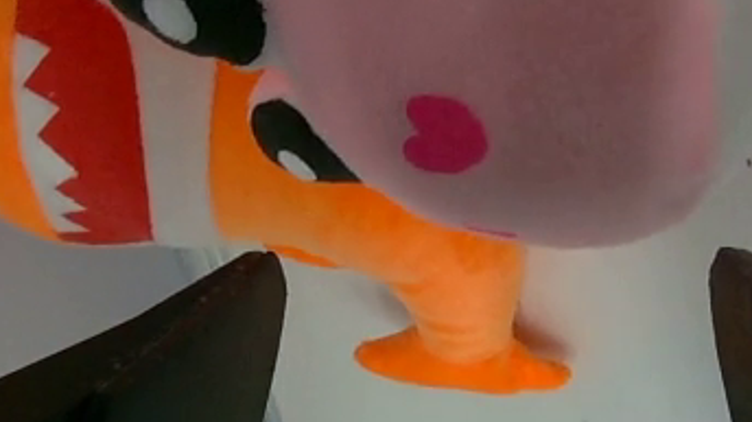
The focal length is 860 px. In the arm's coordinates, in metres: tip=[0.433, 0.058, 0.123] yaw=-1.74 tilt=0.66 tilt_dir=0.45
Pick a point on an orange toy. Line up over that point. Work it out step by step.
Orange toy: at (18, 97)
Going straight down, the gripper lands at: (646, 116)
Offset right in the picture ≈ -0.129 m
Offset up in the picture ≈ 0.015 m
Picture right, in the arm's axes = (cos(yaw), sin(yaw)) = (cos(-1.74), sin(-1.74)) = (-0.168, -0.986)
Picture up, in the arm's axes = (-sin(yaw), cos(yaw)) = (0.986, -0.168)
Move = offset right × picture right + offset up × picture up = -0.129 × (-0.168, -0.986) + 0.015 × (0.986, -0.168) = (0.036, 0.125) m
New position = tip + move = (0.433, 0.058) + (0.036, 0.125) = (0.469, 0.183) m
Distance to move = √(0.036² + 0.125²) = 0.130 m
Lined up already (within 0.02 m)? 0.130 ≥ 0.02, so no
